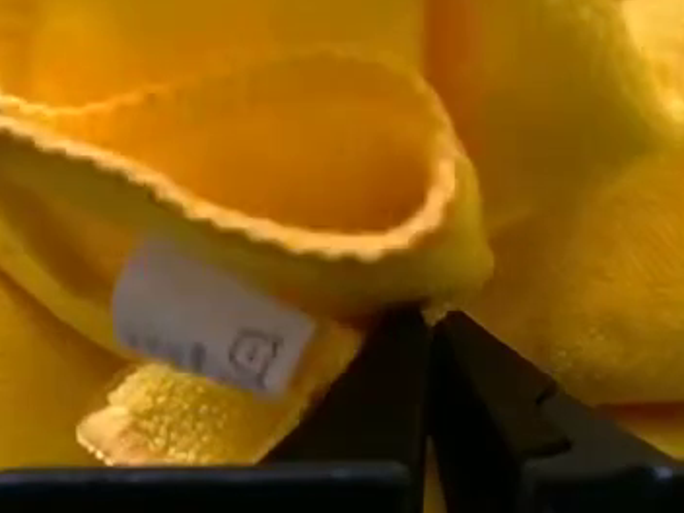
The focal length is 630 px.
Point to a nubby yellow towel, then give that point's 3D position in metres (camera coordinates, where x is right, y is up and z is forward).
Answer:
(325,131), at (-0.002, 0.019, 0.097)

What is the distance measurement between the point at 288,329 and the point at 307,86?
3.7cm

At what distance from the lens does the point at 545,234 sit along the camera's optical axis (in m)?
0.115

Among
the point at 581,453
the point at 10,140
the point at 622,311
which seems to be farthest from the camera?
the point at 622,311

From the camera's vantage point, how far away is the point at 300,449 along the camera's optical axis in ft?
0.206

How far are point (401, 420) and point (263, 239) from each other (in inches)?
1.20

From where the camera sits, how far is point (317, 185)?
99 mm

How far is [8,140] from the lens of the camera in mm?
83

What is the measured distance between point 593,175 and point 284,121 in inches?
2.15

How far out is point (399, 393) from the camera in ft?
0.244

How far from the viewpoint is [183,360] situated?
9.7 cm

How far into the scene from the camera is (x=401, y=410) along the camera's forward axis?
0.070 m

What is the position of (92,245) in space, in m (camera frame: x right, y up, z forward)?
(-0.040, 0.002, 0.102)

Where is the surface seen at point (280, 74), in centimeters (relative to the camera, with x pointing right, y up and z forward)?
(-0.9, 2.8, 9.5)

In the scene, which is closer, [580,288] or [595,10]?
[595,10]

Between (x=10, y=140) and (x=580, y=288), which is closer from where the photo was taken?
(x=10, y=140)

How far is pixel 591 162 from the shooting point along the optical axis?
106 millimetres

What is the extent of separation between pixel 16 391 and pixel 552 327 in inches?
3.67
